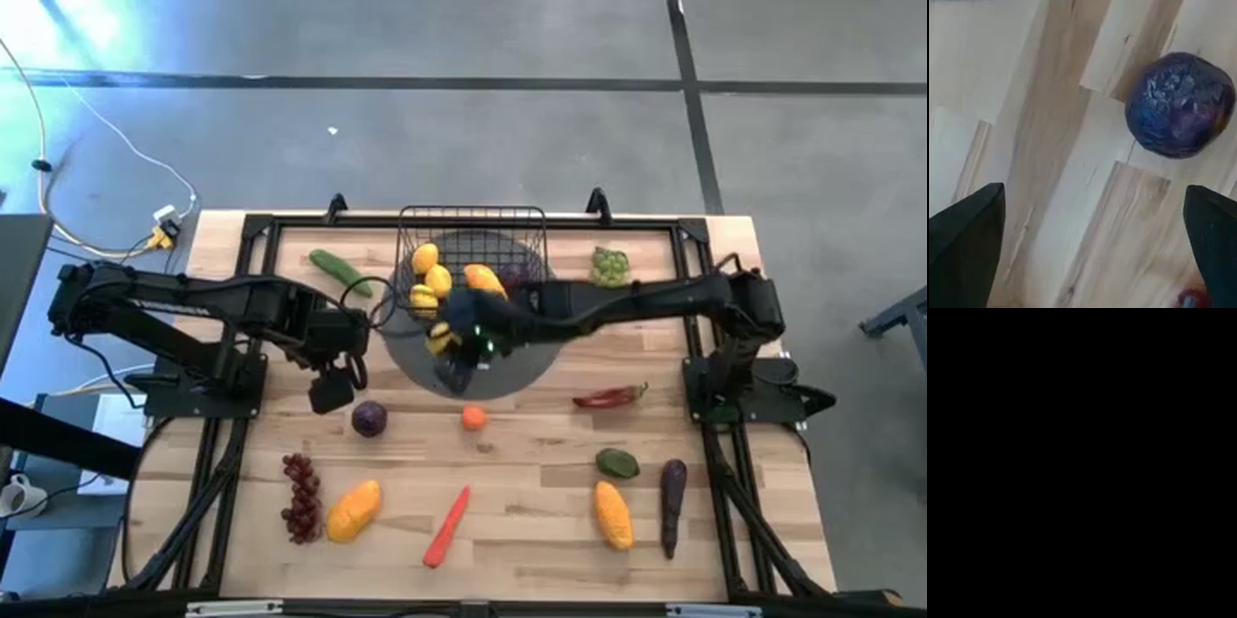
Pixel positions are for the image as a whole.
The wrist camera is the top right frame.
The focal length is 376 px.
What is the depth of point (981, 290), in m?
0.09
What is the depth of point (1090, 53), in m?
0.25
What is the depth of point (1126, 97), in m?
0.26
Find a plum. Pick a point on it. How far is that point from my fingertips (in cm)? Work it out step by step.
Where the fingertips would meet: pixel (1103, 203), depth ≈ 11.0 cm
Plum: pixel (1180, 104), depth ≈ 20.8 cm
Ahead = object depth − fingertip depth = 20.8 − 11.0 = 9.8 cm
Right of the fingertips ≈ 5.2 cm
Down from the fingertips ≈ -3.7 cm
Straight-line distance = √(ahead² + right² + down²) = √(9.8² + 5.2² + (-3.7)²) = 11.7 cm
